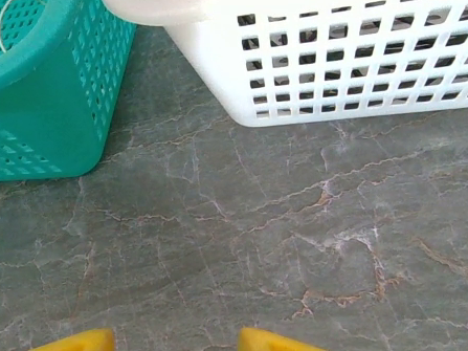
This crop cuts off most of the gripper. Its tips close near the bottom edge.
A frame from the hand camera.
The three-part move needed to put the fingertips on the teal basket at column 14, row 106 is 2.6 inches to the left, 1.2 inches up and 3.9 inches forward.
To line the gripper up with the white basket at column 313, row 45, it should move 2.0 inches to the right and 2.2 inches up.
The white basket at column 313, row 45 lies ahead of the gripper tips, along the gripper axis, by 3.6 inches.
